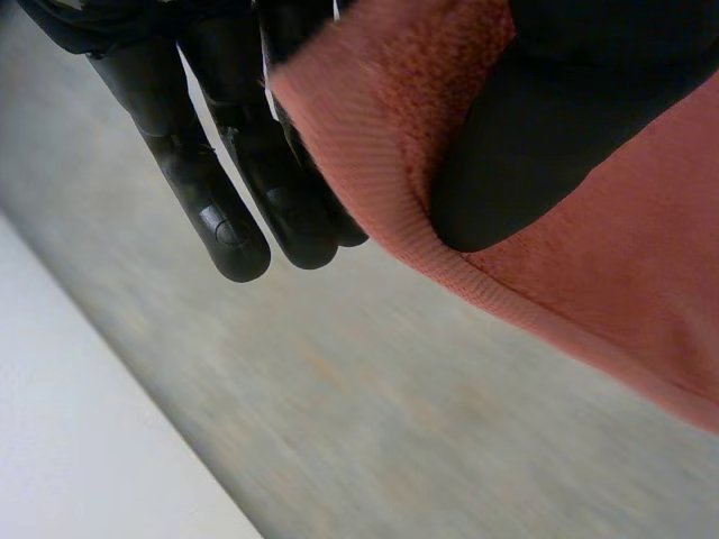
1. What's the depth to the spot at pixel <512, 356>?
1. 0.536 m
2. 0.353 m
1.
2. What's the depth to the spot at pixel <34, 303>?
1. 0.739 m
2. 0.432 m
3. 1.263 m
4. 2.158 m
1.
3. What's the depth to the spot at pixel <444, 373>?
1. 0.558 m
2. 0.268 m
3. 2.426 m
4. 1.163 m
1.
4. What's the depth to the spot at pixel <18, 175>?
1. 1.721 m
2. 0.921 m
3. 0.494 m
4. 3.213 m
2.
5. What's the depth to the spot at pixel <382, 482>?
1. 0.555 m
2. 0.176 m
3. 0.312 m
4. 0.099 m
1.
6. What's the depth to the spot at pixel <471, 446>?
1. 0.529 m
2. 0.990 m
3. 3.460 m
4. 1.851 m
1.
7. What's the camera depth reading for the spot at pixel <181, 428>?
1. 0.149 m
2. 0.316 m
3. 1.417 m
4. 0.669 m
4.
8. How far apart, point to point, are the spot at pixel <444, 373> and the spot at pixel <18, 175>?
1. 0.963 m
2. 0.534 m
1.
